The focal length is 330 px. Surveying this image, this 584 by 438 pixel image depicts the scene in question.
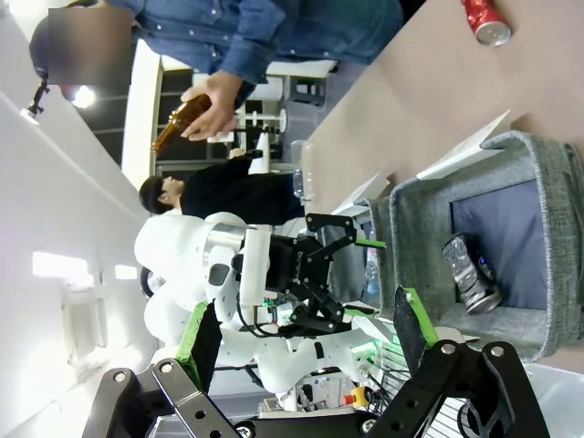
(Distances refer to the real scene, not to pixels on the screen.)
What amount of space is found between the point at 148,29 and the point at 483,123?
0.75 metres

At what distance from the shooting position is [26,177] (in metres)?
1.96

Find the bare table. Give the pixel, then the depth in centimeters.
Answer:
[411, 101], 56.3 centimeters

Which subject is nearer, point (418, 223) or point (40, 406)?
point (418, 223)

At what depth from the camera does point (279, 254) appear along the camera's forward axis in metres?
0.35

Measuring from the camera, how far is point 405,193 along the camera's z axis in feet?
1.53

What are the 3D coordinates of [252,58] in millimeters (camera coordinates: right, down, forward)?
(-64, -322, 572)

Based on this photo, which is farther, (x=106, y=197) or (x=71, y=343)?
(x=106, y=197)

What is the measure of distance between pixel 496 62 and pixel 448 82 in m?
0.11

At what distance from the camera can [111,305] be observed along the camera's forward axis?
340.7cm

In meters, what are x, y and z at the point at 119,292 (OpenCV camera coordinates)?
(-2.050, 0.776, 3.688)

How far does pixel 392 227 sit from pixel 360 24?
504mm

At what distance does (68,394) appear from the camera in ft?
6.82

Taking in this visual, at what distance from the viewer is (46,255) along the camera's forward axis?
2198 millimetres

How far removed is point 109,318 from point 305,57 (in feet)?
11.62

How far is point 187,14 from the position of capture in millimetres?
607

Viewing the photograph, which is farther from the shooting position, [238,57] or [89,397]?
[89,397]

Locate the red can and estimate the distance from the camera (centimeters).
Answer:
(484,20), 31.5 centimeters

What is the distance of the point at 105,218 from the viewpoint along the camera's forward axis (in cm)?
354.8
